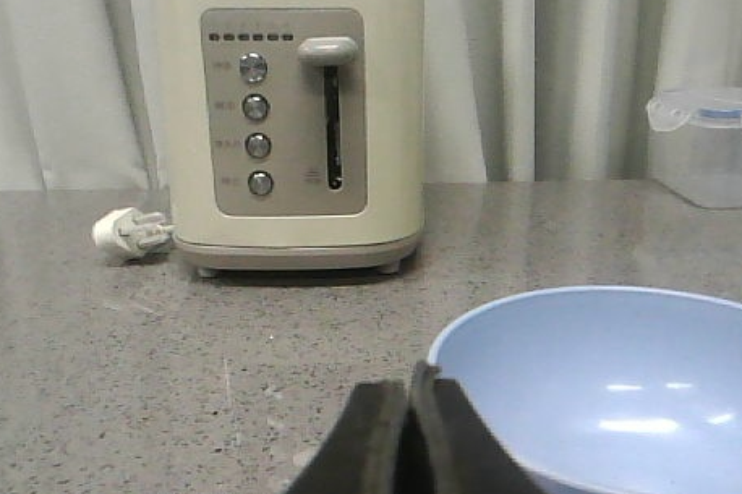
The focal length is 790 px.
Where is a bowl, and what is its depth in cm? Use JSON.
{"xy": [729, 446], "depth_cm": 27.7}
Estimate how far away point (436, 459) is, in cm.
9.2
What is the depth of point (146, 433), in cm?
31.1
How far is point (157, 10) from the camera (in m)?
0.416
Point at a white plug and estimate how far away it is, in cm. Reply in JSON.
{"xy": [128, 232], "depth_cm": 48.6}
